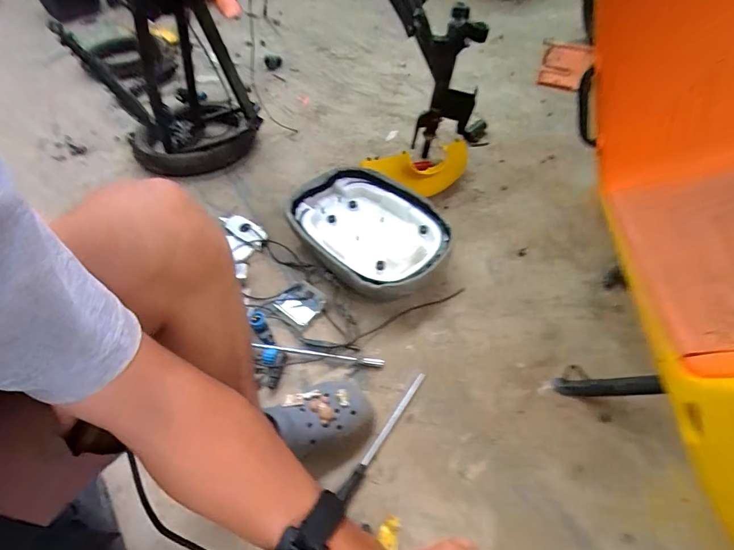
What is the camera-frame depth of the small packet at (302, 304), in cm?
77.2
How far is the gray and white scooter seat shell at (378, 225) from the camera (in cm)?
83.3
